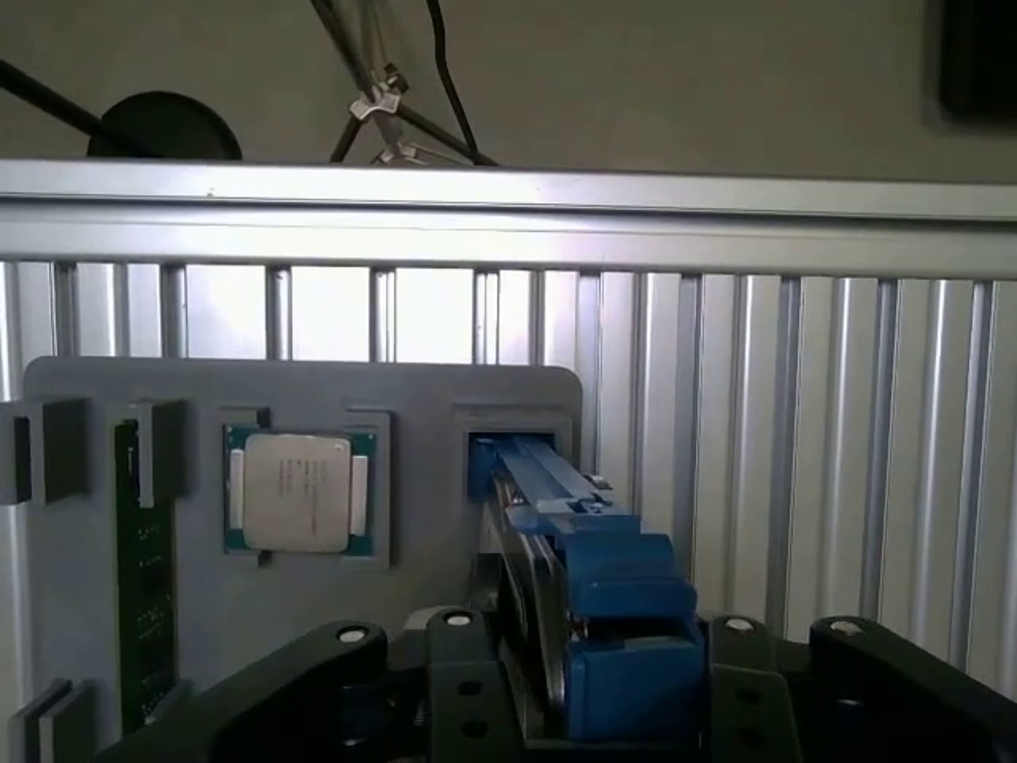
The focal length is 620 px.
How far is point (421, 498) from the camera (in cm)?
23.6
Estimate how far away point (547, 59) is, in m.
1.04
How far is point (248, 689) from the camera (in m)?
0.08
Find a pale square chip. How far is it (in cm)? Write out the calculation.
Pixel: (294, 472)
Endpoints: (294, 550), (298, 436)
Size in pixels = sqrt((298 - 294)^2 + (550 - 436)^2) = 114 px
Actual size: about 4.2 cm
Distance = focal length * actual size / size in pixels = 620 * 4.2 / 114 = 22.8 cm
